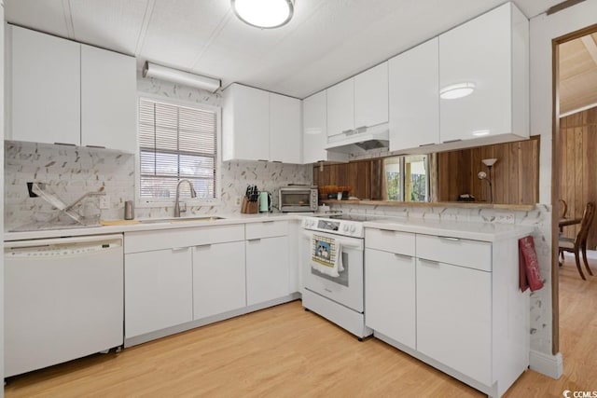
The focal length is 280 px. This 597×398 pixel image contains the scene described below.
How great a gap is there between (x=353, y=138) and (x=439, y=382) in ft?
6.94

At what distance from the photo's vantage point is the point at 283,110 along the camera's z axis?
135 inches

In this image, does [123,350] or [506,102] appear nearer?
[506,102]

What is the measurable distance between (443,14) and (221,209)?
8.84 ft

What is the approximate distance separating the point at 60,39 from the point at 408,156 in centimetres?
305

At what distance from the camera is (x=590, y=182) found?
199 inches

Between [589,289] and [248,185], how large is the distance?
4180 mm

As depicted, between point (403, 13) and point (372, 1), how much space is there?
0.88 feet

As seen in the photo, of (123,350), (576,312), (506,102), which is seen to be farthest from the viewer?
(576,312)

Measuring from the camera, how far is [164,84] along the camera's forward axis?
2939 mm

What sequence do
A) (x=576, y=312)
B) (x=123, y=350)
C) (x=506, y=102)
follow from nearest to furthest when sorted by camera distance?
(x=506, y=102)
(x=123, y=350)
(x=576, y=312)

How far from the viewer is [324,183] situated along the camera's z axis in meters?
3.79

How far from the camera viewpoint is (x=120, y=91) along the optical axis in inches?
94.9

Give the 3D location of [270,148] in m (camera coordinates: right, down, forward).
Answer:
(-0.32, -0.59, 3.31)

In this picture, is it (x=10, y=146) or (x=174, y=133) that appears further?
(x=174, y=133)

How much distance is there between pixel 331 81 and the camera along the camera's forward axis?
10.1 ft

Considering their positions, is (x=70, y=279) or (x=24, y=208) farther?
(x=24, y=208)

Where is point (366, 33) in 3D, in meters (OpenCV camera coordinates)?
(0.52, -1.27, 2.17)

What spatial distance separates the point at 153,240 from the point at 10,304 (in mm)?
858

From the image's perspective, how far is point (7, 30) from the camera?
197 centimetres

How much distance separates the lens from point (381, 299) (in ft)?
7.07

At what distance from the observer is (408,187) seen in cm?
273

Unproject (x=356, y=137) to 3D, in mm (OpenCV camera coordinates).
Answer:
(583, -616, 2828)
